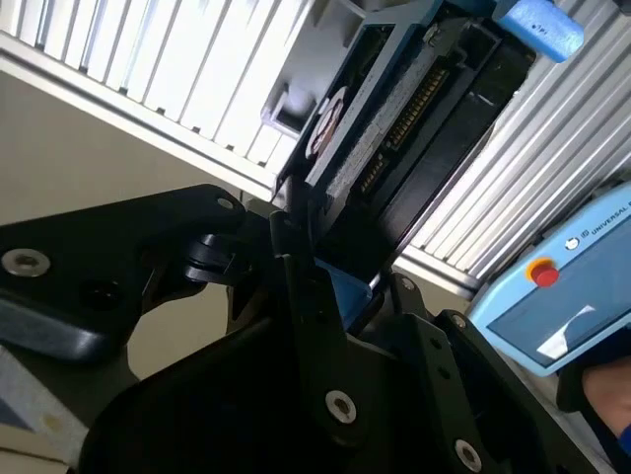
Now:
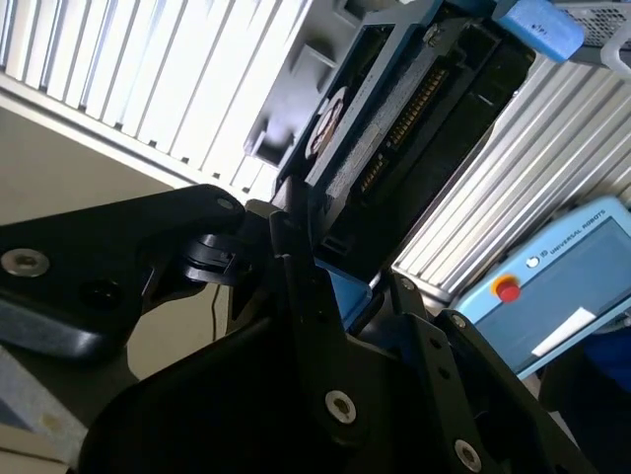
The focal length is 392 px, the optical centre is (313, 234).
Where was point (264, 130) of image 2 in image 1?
[285, 95]
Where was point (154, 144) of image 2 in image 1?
[162, 112]
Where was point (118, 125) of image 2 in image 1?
[123, 90]
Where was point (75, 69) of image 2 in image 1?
[75, 25]
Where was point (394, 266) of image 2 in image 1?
[418, 251]
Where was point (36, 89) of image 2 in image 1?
[33, 47]
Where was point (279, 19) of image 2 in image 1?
out of view
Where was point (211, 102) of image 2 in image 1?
[226, 63]
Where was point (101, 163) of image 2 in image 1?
[104, 133]
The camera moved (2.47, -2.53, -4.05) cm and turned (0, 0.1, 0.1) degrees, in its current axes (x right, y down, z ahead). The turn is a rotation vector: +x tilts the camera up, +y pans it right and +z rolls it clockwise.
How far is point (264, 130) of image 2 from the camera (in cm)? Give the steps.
In image 1: (285, 95)
Lens distortion: small
With the camera's turn undone = (285, 95) rotated by (0, -0.1, -0.1) degrees = (284, 95)
Disparity in y = 95 − 130 = -35 px
Pixels from centre = 95 − 234 = -139 px
Depth = (focal length × move down − pixels from centre × move ahead) ÷ disparity = (392 × (-2.53) − (-139) × (-4.05)) ÷ (-35) = (-991.76 − 562.95) ÷ (-35) = -1554.71 ÷ (-35) = 44.4 cm
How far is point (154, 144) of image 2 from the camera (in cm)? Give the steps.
In image 1: (162, 112)
Lens distortion: small
With the camera's turn undone = (162, 112) rotated by (0, -0.1, -0.1) degrees = (161, 112)
Disparity in y = 112 − 144 = -32 px
Pixels from centre = 112 − 234 = -122 px
Depth = (focal length × move down − pixels from centre × move ahead) ÷ disparity = (392 × (-2.53) − (-122) × (-4.05)) ÷ (-32) = (-991.76 − 494.1) ÷ (-32) = -1485.86 ÷ (-32) = 46.4 cm
